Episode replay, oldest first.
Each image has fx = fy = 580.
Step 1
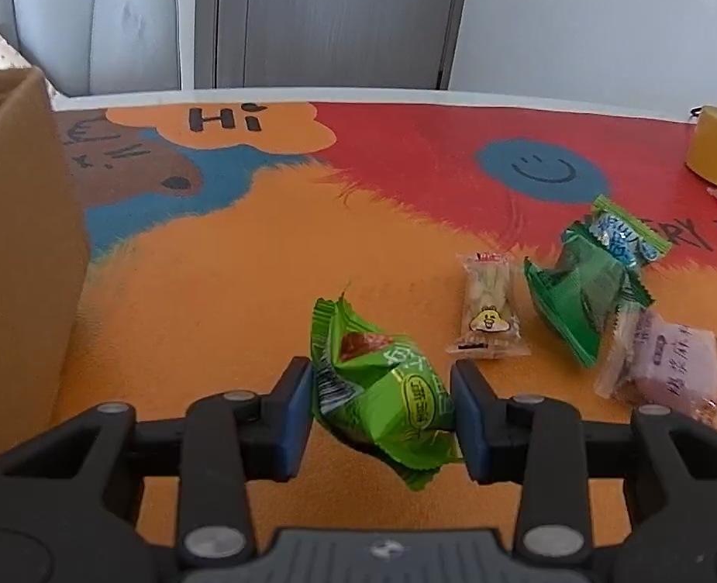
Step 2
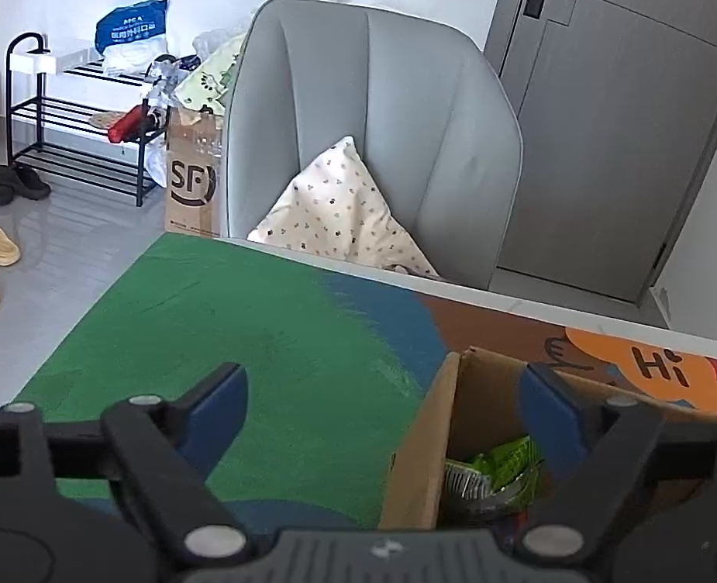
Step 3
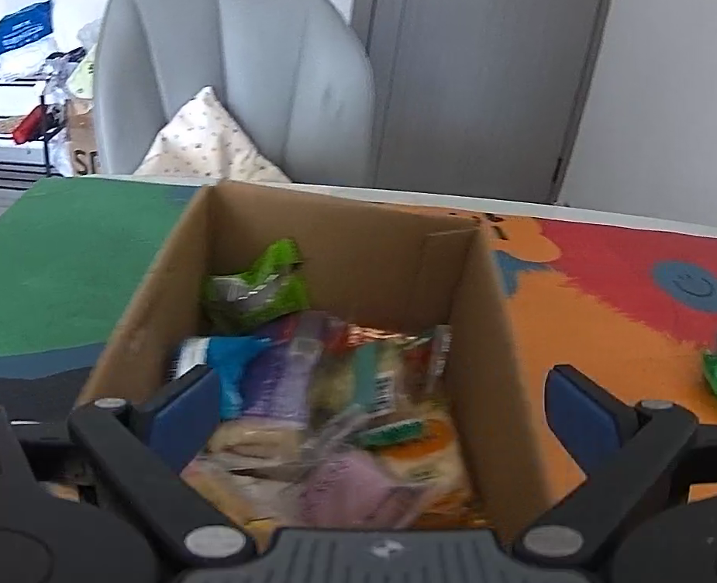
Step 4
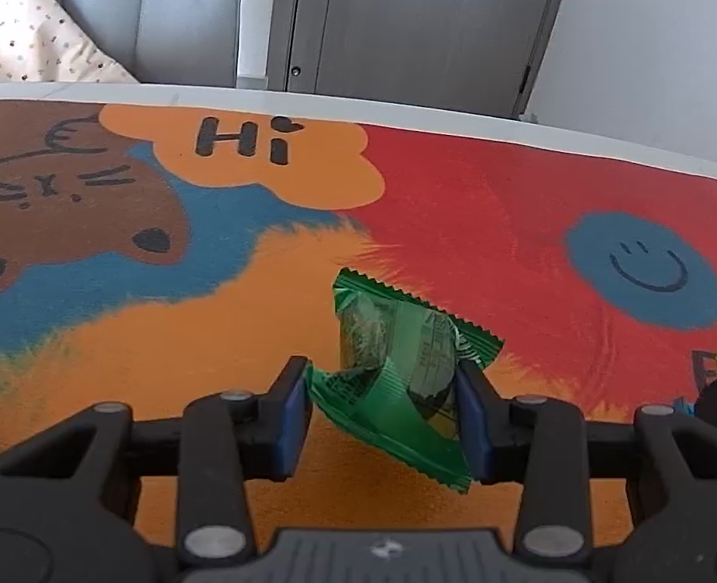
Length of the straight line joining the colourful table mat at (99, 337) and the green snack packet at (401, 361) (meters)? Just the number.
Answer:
0.111
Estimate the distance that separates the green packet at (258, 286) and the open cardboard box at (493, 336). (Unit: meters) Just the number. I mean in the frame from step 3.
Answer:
0.128
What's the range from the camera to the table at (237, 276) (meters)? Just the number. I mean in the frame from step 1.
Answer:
0.252
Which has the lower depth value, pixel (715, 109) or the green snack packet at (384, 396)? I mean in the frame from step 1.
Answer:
green snack packet at (384, 396)
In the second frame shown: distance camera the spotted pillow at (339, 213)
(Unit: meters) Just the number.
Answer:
0.774
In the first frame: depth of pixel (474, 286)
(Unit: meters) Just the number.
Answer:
0.237
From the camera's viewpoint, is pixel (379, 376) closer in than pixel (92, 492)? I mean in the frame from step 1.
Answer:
no
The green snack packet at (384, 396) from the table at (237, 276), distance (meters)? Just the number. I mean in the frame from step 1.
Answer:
0.135
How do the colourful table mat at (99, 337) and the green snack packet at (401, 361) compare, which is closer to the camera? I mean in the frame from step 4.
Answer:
green snack packet
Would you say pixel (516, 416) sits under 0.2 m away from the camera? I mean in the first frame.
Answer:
yes
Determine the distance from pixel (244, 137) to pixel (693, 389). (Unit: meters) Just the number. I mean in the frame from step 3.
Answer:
0.738
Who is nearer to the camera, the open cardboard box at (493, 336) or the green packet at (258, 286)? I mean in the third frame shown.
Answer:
open cardboard box
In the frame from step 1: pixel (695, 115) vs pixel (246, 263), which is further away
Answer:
pixel (695, 115)
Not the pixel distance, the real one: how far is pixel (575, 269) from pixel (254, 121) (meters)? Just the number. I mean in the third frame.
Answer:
0.622
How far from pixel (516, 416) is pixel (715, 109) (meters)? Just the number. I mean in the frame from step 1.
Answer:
0.436
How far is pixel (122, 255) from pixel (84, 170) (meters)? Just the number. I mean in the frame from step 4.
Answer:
0.068
